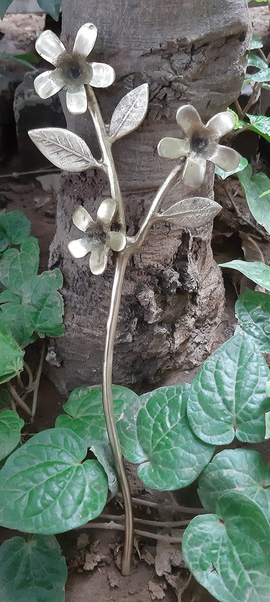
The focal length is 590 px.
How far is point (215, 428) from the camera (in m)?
0.412
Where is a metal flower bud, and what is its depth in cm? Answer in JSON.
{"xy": [71, 68], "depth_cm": 40.9}
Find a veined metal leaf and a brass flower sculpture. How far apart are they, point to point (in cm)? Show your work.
Veined metal leaf: pixel (63, 148), depth ≈ 41.6 cm
Brass flower sculpture: pixel (113, 208), depth ≈ 38.4 cm
Offset in the image plane ≈ 5.9 cm
Depth offset = 41.6 - 38.4 = 3.2 cm
Straight-line distance = sqrt(offset in the image plane^2 + depth offset^2) = sqrt(5.9^2 + 3.2^2) = 6.7 cm
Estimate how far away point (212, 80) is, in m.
0.421
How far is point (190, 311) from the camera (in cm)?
53.1
